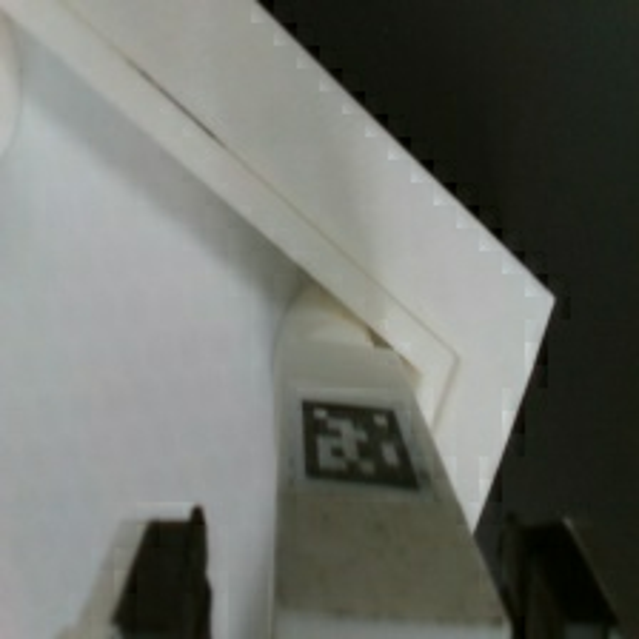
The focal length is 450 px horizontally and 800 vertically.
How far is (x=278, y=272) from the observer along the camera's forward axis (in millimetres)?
139

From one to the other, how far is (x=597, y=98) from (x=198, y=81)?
125mm

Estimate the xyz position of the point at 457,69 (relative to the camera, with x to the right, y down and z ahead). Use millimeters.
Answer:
(41, -42, 139)

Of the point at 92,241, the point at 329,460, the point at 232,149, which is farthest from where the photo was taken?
the point at 92,241

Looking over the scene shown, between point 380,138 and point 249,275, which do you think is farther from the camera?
point 249,275

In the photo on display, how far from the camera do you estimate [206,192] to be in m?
0.133

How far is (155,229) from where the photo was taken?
0.133 meters

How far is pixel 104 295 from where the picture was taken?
135mm

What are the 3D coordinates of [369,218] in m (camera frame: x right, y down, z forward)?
(0.011, -0.014, 0.114)

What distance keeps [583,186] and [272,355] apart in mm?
108

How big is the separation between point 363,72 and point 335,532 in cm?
9.3

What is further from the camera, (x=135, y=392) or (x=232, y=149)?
(x=135, y=392)

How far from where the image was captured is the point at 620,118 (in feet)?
0.487

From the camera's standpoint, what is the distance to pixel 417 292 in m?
0.119

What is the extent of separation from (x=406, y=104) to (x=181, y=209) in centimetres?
7.1

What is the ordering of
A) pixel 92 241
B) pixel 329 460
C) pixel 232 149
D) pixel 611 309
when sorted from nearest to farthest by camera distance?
1. pixel 329 460
2. pixel 232 149
3. pixel 92 241
4. pixel 611 309

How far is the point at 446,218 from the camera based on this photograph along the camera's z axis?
117mm

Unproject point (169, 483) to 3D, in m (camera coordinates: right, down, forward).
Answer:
(-0.050, 0.031, 0.147)

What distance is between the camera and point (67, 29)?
3.89 inches

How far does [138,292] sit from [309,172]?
6.0 centimetres

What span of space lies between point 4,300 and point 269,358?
7.8 centimetres

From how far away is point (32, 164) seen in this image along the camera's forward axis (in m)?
0.127

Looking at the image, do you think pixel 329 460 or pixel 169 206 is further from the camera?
pixel 169 206
